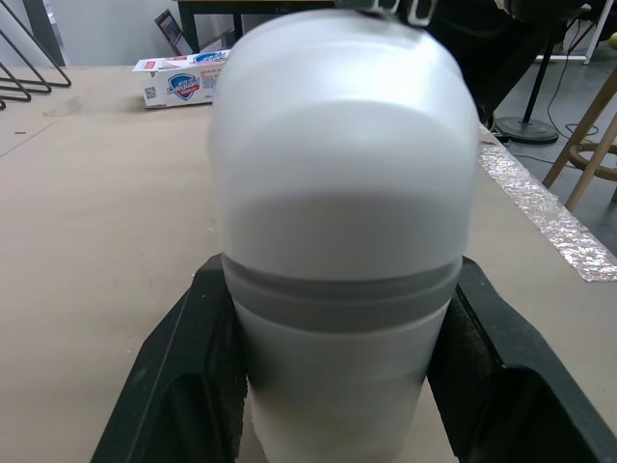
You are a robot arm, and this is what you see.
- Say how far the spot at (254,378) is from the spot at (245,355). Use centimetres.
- 0.6 centimeters
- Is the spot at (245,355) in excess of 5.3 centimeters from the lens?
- Yes
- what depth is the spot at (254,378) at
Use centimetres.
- 7.7 centimeters
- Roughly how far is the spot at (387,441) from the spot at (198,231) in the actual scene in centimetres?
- 15.5 centimeters
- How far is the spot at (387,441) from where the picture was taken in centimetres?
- 8.1 centimeters
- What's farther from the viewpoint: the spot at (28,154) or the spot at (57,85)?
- The spot at (57,85)
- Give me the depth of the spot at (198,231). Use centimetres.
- 20.7 centimeters
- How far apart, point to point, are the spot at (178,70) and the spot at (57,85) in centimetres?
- 20.4 centimeters
